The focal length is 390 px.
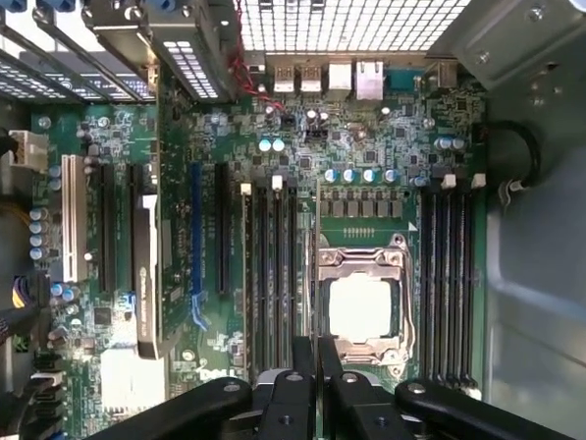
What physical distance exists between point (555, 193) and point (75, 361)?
32.5 cm

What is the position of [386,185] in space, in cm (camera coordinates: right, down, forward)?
(6.5, -2.4, 27.4)

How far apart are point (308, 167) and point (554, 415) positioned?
8.01 inches

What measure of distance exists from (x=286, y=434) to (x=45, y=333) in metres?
0.252

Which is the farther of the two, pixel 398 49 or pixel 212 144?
pixel 212 144

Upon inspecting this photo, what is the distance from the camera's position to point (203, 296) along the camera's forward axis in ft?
0.888

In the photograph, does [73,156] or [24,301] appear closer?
[24,301]

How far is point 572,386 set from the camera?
19.3 centimetres

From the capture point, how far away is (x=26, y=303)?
22.6 centimetres

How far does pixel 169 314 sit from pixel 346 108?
179mm

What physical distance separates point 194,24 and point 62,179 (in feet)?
0.508

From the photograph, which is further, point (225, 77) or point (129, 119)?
point (129, 119)

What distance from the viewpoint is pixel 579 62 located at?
0.590ft

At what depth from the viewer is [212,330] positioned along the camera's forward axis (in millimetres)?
272

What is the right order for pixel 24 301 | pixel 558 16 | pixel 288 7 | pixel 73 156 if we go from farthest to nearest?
pixel 73 156, pixel 24 301, pixel 288 7, pixel 558 16

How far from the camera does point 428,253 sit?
0.894ft

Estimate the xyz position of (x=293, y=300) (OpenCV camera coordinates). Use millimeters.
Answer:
(0, 56, 269)

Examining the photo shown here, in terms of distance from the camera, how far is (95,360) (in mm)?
270

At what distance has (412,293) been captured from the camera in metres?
0.275

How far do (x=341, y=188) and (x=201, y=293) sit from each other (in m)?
0.122

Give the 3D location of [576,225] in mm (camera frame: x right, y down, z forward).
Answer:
(141, 3, 194)

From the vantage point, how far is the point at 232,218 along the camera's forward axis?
0.890 ft

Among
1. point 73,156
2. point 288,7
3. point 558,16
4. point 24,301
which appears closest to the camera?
point 558,16
